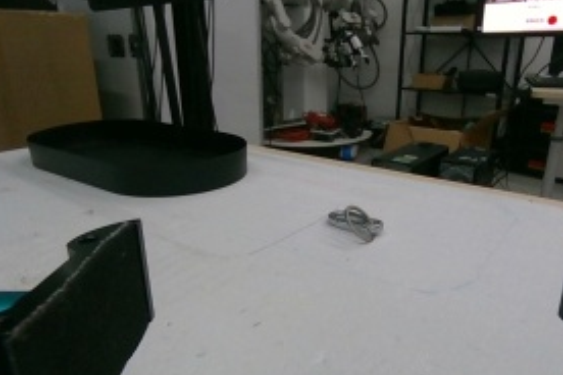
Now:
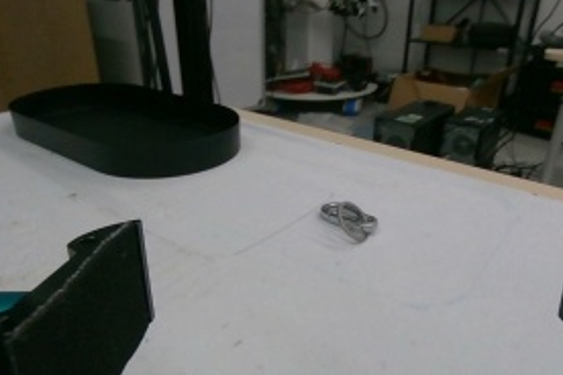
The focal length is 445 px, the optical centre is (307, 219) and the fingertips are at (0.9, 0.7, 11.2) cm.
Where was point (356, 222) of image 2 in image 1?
[363, 225]
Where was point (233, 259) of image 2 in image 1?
[247, 258]
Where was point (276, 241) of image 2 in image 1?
[287, 243]
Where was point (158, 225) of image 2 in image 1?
[173, 232]
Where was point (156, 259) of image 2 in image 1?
[172, 260]
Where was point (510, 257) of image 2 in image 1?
[512, 251]
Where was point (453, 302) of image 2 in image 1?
[460, 288]
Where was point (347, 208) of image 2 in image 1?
[354, 213]
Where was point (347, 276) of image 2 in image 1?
[358, 269]
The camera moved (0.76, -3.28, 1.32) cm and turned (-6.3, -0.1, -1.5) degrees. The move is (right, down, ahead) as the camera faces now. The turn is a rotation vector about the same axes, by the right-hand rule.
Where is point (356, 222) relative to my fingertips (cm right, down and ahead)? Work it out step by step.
In image 1: (363, 225)
Lens distortion: small
Without the rotation = (363, 225) rotated by (6.3, 0.1, 1.5) degrees = (365, 177)
Shift in y = 177 - 222 = -45 px
Pixels from centre = 177 - 219 = -42 px
Depth = (focal length * move down - pixels from centre * move ahead) / shift = (445 * (-3.28) - (-42) * 1.32) / (-45) = (-1459.6 - (-55.44)) / (-45) = -1404.16 / (-45) = 31.2 cm
Right of the camera = (x - centre x) * depth / focal length = (356 - 307) * 31.2 / 445 = 3.4 cm
Down from the camera = (y - centre y) * depth / focal length = (222 - 219) * 31.2 / 445 = 0.2 cm
From the fingertips = (right, down, depth) - fingertips = (3.4, 0.2, 31.2) - (0.9, 0.7, 11.2) = (2.5, -0.5, 20.0) cm
Would closing now pinch that exact spot? no
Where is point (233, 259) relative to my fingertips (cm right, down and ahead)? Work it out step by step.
In image 1: (247, 258)
Lens distortion: small
Without the rotation = (247, 258) rotated by (6.3, 0.1, 1.5) degrees = (248, 207)
Shift in y = 207 - 259 = -52 px
Pixels from centre = 207 - 219 = -12 px
Depth = (focal length * move down - pixels from centre * move ahead) / shift = (445 * (-3.28) - (-12) * 1.32) / (-52) = (-1459.6 - (-15.84)) / (-52) = -1443.76 / (-52) = 27.8 cm
Right of the camera = (x - centre x) * depth / focal length = (233 - 307) * 27.8 / 445 = -4.6 cm
Down from the camera = (y - centre y) * depth / focal length = (259 - 219) * 27.8 / 445 = 2.5 cm
From the fingertips = (right, down, depth) - fingertips = (-4.6, 2.5, 27.8) - (0.9, 0.7, 11.2) = (-5.5, 1.8, 16.6) cm
Would closing now pinch that exact spot? no
